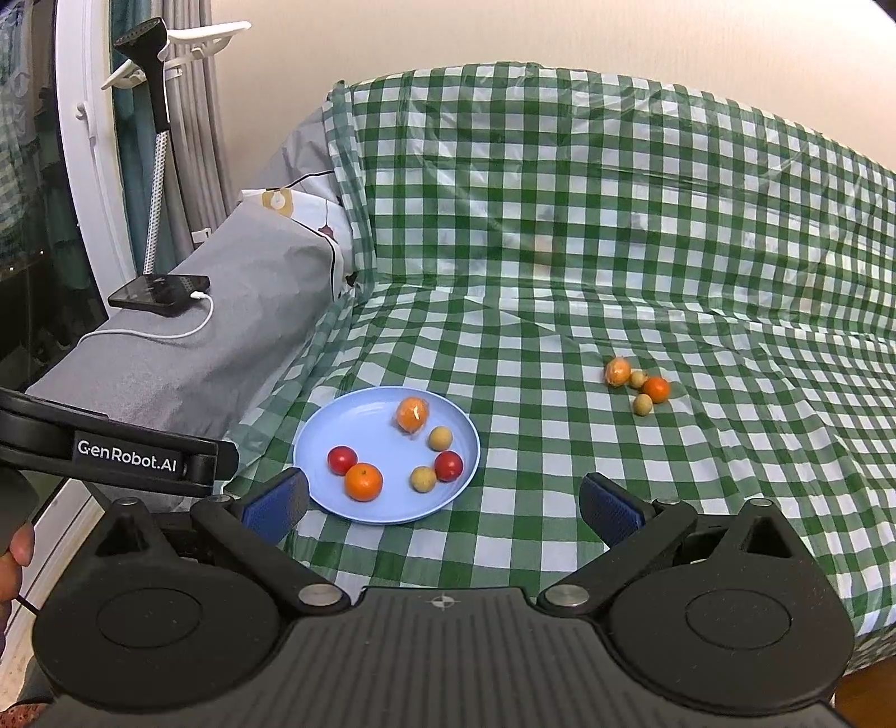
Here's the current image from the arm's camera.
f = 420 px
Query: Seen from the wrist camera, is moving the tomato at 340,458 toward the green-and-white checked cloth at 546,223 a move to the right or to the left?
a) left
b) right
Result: b) right
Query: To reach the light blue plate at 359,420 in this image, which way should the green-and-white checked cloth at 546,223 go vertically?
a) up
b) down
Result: b) down
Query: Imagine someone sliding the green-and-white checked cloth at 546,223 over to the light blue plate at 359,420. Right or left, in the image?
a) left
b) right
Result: a) left
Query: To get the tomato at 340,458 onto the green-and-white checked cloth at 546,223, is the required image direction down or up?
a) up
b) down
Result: a) up
